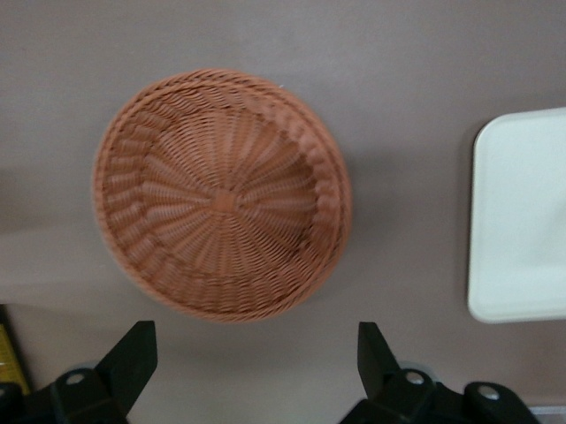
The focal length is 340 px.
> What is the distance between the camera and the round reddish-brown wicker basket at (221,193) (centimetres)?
42.2 cm
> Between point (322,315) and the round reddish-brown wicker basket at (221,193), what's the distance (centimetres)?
22.0 cm
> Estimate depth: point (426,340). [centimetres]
48.2 cm
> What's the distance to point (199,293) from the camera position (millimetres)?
442 mm
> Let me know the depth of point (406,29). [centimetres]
36.5 cm
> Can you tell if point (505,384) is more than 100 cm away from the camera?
no
